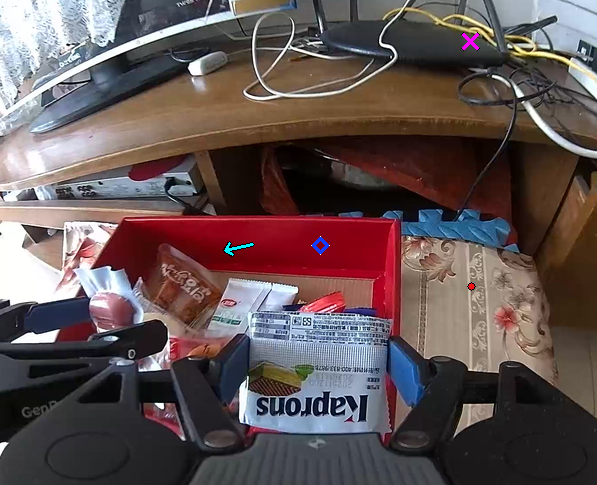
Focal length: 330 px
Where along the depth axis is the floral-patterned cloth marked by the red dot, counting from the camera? 26.7 centimeters
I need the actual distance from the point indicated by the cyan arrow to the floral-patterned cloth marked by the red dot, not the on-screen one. 23.5 centimeters
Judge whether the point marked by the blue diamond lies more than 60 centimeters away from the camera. No
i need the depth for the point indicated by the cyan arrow 31.4 centimeters
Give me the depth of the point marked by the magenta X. 31.7 centimeters
